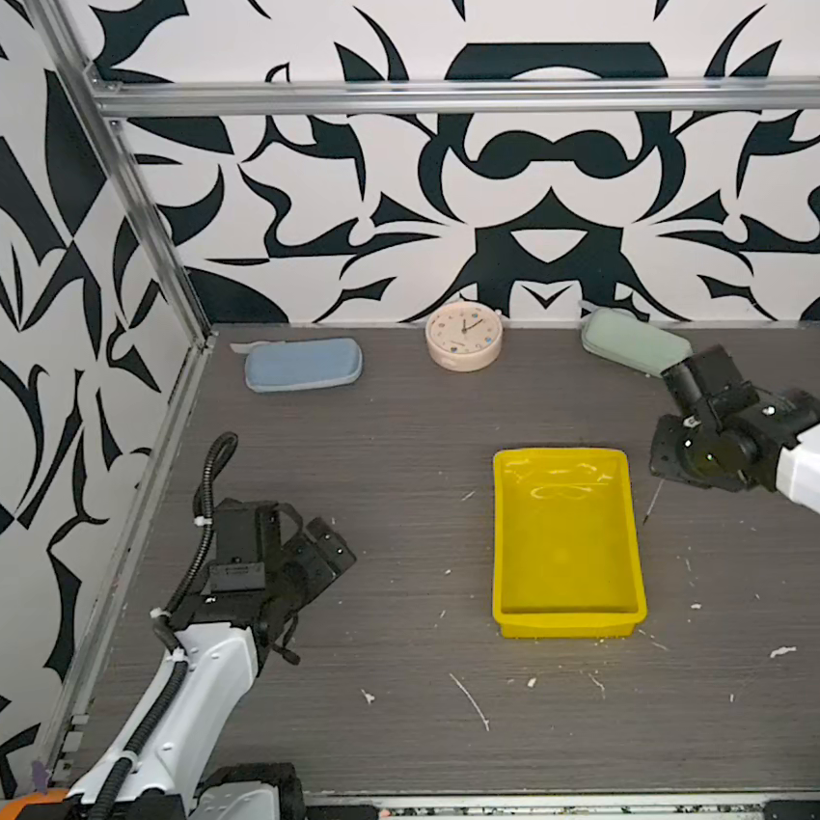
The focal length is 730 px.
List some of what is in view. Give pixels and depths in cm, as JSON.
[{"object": "pink round alarm clock", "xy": [462, 337], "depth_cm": 118.4}, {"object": "yellow plastic bin", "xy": [568, 562], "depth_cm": 95.9}]
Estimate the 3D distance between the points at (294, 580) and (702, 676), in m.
0.487
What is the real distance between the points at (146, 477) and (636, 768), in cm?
81.0
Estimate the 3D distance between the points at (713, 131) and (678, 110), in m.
0.064
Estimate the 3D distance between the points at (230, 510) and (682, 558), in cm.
57.5
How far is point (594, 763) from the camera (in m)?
0.813
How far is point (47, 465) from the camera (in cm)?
89.2
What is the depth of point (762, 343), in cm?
124.0
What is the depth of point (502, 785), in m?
0.796
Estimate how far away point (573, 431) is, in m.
1.098
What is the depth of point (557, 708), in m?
0.854
